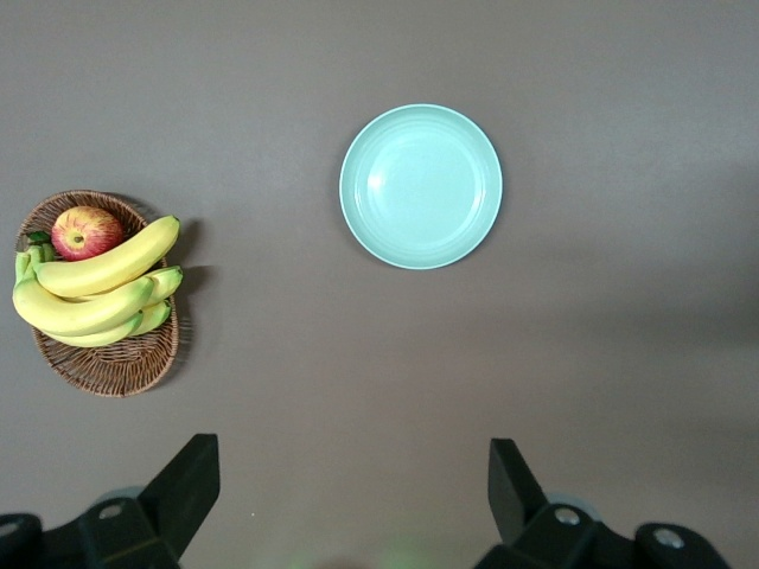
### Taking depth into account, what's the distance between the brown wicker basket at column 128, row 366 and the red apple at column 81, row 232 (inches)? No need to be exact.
8 inches

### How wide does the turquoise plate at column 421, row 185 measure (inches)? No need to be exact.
8 inches

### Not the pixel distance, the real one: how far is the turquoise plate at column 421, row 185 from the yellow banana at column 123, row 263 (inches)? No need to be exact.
15 inches

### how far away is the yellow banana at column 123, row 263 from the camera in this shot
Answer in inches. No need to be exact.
21 inches

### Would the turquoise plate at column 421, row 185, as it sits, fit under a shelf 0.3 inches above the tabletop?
nope

